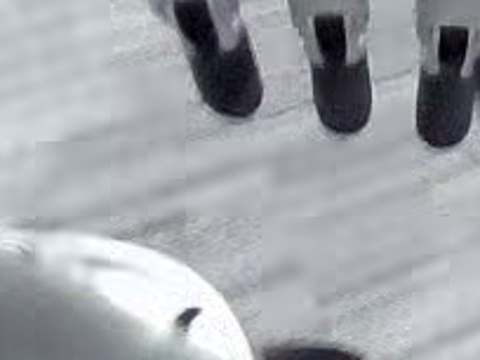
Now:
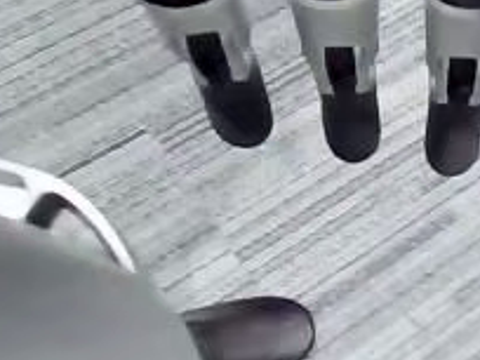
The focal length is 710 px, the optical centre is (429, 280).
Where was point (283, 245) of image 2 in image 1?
[358, 299]
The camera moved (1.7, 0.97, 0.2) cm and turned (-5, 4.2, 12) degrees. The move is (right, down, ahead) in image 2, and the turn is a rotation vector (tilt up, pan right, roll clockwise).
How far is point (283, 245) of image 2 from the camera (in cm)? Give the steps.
Match in image 1: (358, 299)
Lens distortion: small
Corrected for the turn = (358, 299) rotated by (5, -4.2, -12) degrees = (304, 257)
Parallax in x = 304 - 283 = 21 px
Pixels from centre = 304 - 429 = -125 px
Depth = (focal length · move right - pixels from centre · move ahead) / parallax = (710 · 1.7 - (-125) · 0.2) / 21 = (1207 - (-25)) / 21 = 1232 / 21 = 58.7 cm
